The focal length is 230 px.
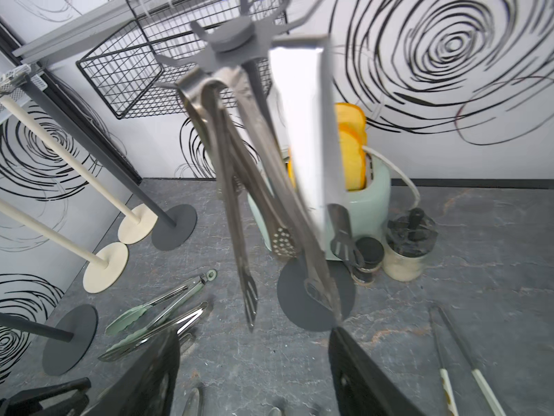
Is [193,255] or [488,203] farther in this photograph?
[193,255]

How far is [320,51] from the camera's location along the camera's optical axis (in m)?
0.09

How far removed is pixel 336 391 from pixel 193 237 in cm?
55.2

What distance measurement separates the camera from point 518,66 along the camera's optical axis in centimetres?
36.6

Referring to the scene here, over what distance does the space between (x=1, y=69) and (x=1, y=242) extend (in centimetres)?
39.3

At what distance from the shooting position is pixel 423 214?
321 millimetres

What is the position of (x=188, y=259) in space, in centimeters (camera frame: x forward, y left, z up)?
(55.1, 22.0, -11.8)

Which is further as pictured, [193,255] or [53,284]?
[53,284]

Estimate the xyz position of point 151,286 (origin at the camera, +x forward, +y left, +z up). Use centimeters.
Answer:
(53.1, 30.3, -17.7)

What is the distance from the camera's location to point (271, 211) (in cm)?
18.6

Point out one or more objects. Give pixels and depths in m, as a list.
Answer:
- dark grey rack (233, 35): 0.122 m

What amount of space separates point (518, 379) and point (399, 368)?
0.432 feet

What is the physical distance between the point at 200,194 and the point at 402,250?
0.53 metres

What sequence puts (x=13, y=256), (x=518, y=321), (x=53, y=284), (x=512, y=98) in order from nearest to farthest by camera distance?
1. (x=518, y=321)
2. (x=512, y=98)
3. (x=13, y=256)
4. (x=53, y=284)

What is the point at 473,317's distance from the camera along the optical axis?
1.221 feet

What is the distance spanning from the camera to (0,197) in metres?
0.51

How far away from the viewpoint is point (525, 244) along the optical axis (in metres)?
0.41

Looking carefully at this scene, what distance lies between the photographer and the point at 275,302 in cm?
44.8
